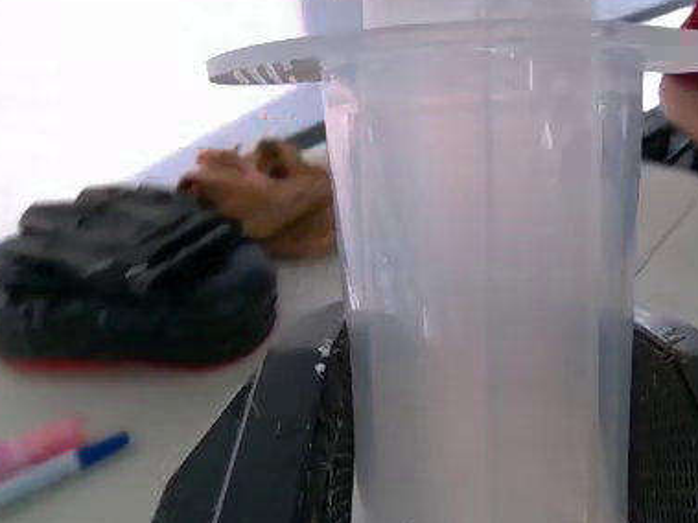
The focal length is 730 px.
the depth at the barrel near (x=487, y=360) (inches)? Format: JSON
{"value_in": 3.2}
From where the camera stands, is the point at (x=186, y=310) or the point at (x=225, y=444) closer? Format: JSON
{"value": "point at (x=225, y=444)"}
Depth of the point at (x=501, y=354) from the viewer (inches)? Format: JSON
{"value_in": 3.2}
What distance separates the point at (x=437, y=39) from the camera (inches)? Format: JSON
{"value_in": 2.9}
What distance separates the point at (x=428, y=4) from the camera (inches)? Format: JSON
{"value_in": 3.2}
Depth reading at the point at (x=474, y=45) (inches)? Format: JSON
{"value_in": 2.9}
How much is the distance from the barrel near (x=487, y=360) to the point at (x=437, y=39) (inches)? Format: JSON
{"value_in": 1.4}
